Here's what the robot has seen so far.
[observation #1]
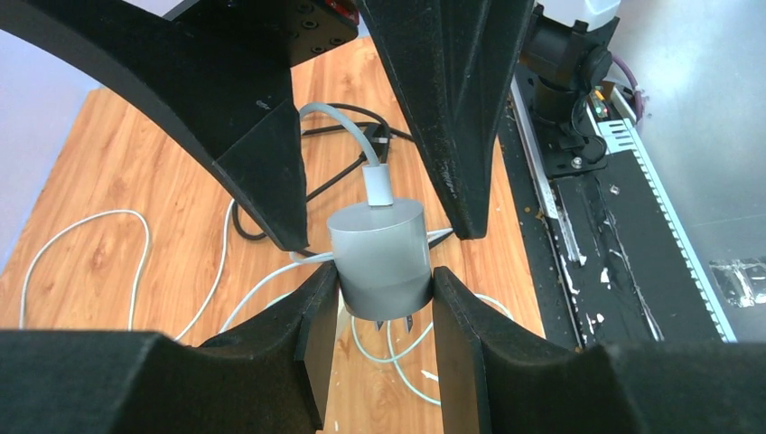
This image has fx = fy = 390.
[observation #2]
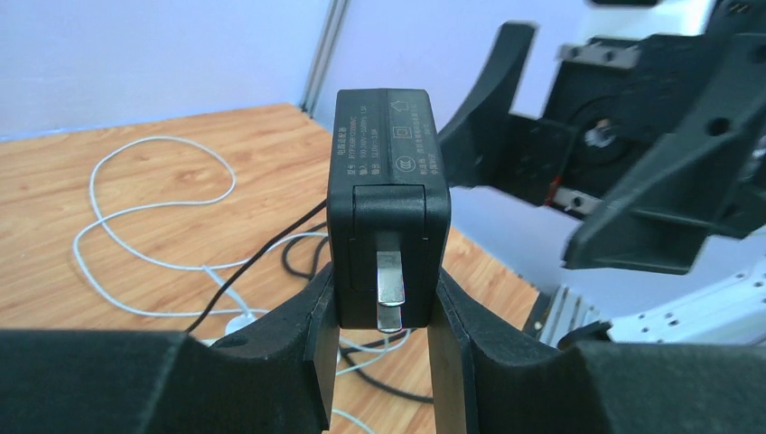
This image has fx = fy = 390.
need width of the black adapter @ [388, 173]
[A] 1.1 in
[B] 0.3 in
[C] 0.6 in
A
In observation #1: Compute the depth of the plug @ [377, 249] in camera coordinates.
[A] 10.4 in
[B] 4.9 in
B
